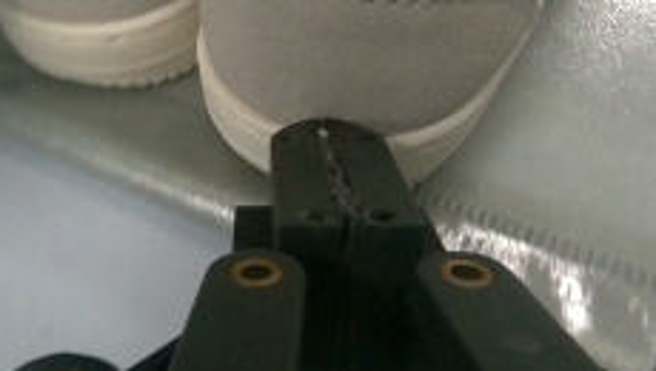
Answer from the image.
**What depth would a depth sensor at the camera report for point x=106, y=215?**
0.133 meters

**Which one's further back, point x=386, y=329 or point x=503, y=175?**
point x=503, y=175

**depth of point x=651, y=64**
0.147 meters

**Depth check: which is nearer the camera, point x=355, y=144 or point x=600, y=149?**
point x=355, y=144

**Let me know the depth of point x=440, y=32.**
0.101 meters

**What distance is there between point x=106, y=215 and point x=355, y=144?**
0.066 meters

